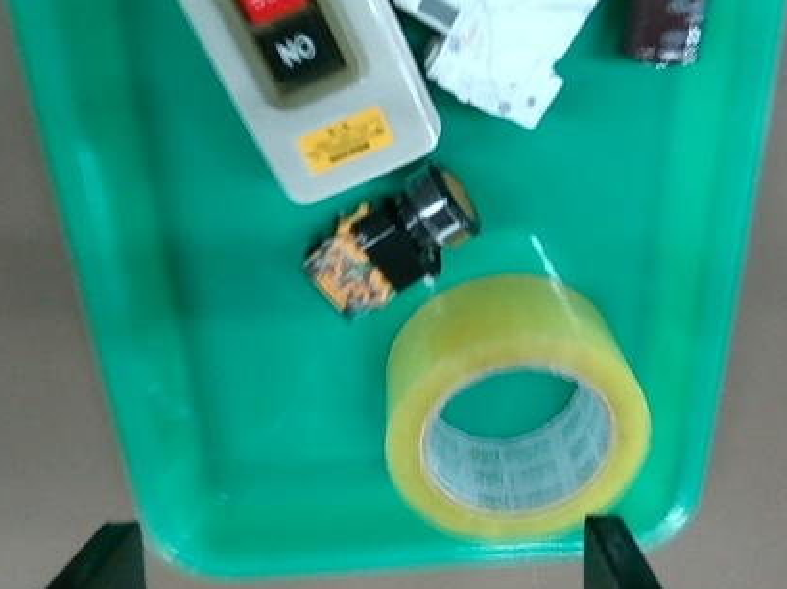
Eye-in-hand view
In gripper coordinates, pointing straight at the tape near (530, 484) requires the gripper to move down.
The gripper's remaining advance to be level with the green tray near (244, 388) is 0.183m.
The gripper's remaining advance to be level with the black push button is 0.079m.
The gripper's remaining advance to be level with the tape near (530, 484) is 0.171m.
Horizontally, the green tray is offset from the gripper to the left.
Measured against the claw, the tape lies right.
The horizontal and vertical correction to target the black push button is 0.026m to the left and 0.119m up.
